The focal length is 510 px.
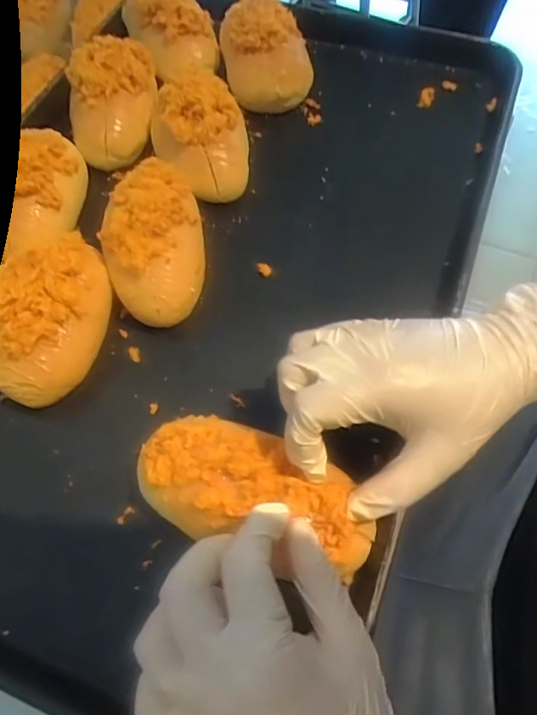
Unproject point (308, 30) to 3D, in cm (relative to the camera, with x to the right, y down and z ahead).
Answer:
(4.2, -34.8, 54.6)

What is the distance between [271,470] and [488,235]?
1.295 metres

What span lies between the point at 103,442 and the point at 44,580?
0.294 ft

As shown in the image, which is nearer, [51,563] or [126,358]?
[51,563]

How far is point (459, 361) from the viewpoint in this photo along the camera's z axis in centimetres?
26.0

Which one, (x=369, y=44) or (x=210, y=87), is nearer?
(x=210, y=87)

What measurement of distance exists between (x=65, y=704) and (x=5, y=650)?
0.165 ft

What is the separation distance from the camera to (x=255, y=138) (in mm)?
485

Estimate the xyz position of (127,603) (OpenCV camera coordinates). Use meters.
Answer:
(-0.083, 0.145, 0.303)

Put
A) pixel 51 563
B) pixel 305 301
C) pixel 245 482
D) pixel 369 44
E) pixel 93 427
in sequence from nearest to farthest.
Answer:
1. pixel 245 482
2. pixel 51 563
3. pixel 93 427
4. pixel 305 301
5. pixel 369 44

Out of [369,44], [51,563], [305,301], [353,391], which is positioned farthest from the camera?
[369,44]

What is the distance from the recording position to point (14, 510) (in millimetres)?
326

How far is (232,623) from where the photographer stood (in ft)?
0.673

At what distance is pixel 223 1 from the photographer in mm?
564

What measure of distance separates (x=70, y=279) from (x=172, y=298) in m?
0.070

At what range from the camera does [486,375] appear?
0.839 ft

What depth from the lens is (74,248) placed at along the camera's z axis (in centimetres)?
36.2

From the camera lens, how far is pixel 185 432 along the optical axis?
305 mm

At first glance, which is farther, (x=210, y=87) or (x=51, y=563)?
(x=210, y=87)

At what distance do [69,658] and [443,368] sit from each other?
25.9cm

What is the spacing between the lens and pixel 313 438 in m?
0.257

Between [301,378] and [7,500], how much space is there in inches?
8.33

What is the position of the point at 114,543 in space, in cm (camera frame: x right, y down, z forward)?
(-9.6, 11.6, 32.0)
